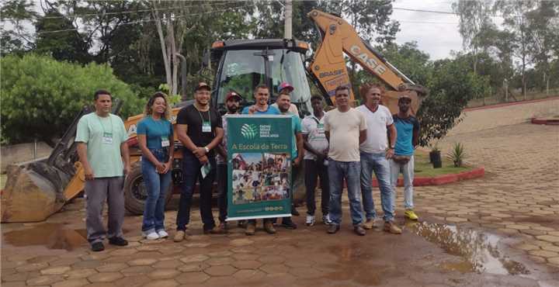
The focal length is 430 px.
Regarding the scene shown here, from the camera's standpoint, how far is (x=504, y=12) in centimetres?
4012

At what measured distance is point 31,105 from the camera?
47.0 feet

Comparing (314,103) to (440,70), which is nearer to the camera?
(314,103)

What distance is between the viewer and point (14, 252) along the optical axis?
4633 millimetres

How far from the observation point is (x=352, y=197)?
5059mm

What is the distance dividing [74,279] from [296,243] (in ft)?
7.24

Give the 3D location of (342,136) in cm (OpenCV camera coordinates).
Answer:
(72, -8, 490)

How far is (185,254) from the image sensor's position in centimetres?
440

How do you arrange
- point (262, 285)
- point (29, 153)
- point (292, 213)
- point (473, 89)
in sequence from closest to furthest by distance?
point (262, 285), point (292, 213), point (473, 89), point (29, 153)

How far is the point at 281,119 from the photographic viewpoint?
513cm

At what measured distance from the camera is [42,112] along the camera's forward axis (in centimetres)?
1442

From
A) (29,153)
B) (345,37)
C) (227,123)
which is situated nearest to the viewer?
(227,123)

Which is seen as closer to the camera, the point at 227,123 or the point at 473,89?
the point at 227,123

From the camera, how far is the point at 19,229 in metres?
5.65

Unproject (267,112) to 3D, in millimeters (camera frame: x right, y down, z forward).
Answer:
(-145, -371, 5176)

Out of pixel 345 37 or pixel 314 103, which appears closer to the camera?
pixel 314 103

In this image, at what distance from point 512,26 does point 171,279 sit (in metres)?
44.5

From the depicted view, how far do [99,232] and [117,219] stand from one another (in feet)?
0.76

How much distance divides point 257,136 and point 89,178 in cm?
190

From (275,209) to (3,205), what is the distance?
390 cm

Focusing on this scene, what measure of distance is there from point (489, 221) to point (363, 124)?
2.20m

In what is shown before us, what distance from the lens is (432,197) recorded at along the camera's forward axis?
23.8 ft

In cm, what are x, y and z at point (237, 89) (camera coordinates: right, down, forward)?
(-65, -84, 666)
